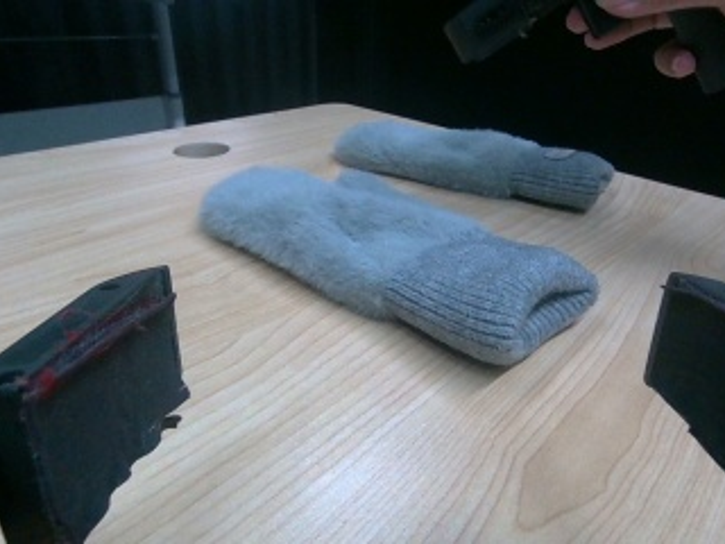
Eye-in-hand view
Q1. So how far away from us is the spot at pixel (635,338) in this picture? No need to be exact. Tell me briefly.
A1. Close to 222 millimeters.

Q2. What depth does the camera see the spot at pixel (388,436) at? No need to be exact. Tell me briefly.
A2. I'd say 169 millimeters.

Q3. From the camera, how far is the spot at pixel (646,420)? No need to be exact. Tell me briefly.
A3. Estimated at 179 millimeters.

